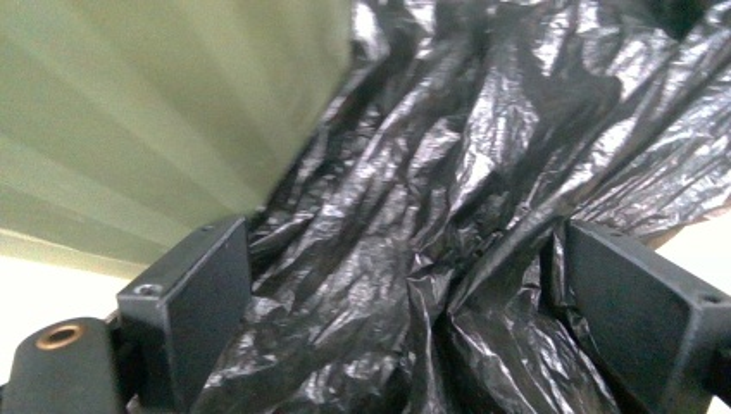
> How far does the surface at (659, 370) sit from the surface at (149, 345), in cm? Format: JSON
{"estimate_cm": 9.0}
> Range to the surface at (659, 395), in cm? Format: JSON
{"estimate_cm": 6.8}
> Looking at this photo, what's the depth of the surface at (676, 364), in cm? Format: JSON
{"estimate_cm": 6.5}
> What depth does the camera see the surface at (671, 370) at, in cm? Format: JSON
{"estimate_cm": 6.5}
